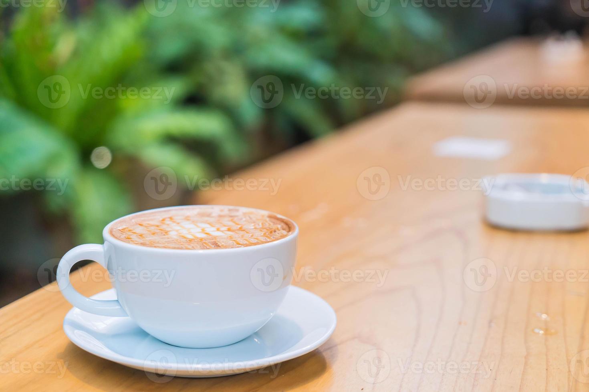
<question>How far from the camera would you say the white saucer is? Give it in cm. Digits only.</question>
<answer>53.1</answer>
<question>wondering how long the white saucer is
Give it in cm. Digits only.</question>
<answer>15.1</answer>
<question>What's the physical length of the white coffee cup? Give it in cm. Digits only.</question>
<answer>12.9</answer>
